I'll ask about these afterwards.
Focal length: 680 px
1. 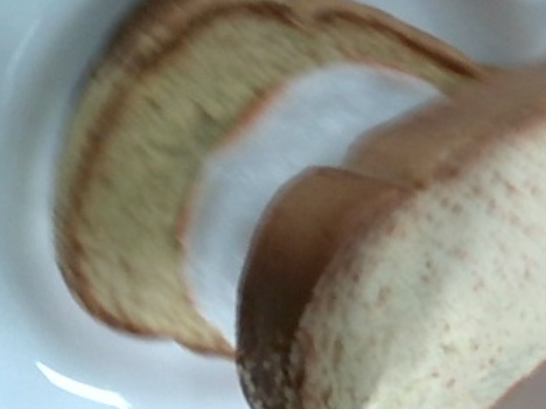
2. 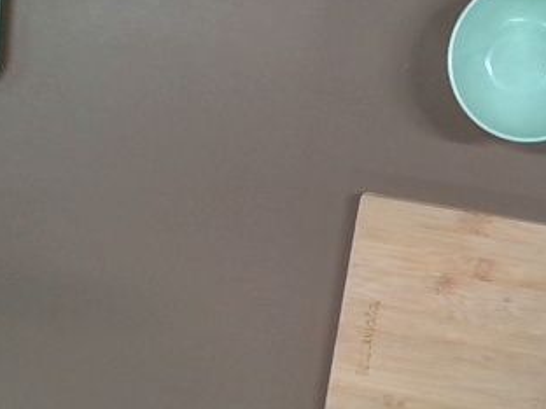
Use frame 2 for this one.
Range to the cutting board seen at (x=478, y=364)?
approx. 0.552m
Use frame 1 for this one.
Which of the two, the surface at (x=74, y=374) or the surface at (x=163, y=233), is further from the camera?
the surface at (x=74, y=374)
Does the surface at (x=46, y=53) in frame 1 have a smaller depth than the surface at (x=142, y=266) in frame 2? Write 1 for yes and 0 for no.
1
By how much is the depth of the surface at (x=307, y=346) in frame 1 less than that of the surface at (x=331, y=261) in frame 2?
0.452m
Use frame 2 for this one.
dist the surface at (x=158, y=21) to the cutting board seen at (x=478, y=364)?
approx. 0.390m
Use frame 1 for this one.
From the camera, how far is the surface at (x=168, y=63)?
approx. 0.146m
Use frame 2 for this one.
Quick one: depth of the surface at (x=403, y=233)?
approx. 0.548m
